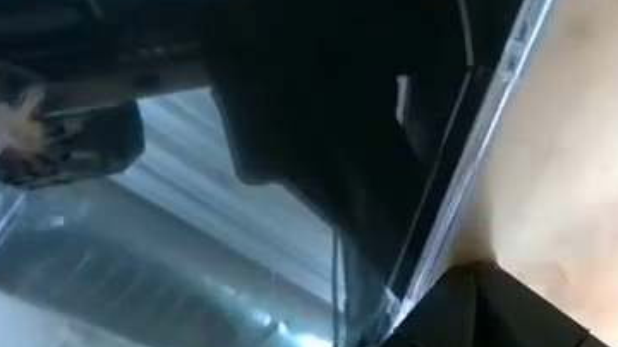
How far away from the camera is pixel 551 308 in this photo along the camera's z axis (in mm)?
76

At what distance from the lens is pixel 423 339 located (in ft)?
0.227

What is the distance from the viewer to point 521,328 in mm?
70

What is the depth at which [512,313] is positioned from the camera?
7.6 cm

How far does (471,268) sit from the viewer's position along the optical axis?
0.097m

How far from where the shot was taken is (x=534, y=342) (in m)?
0.066

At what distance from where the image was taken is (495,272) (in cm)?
9.2
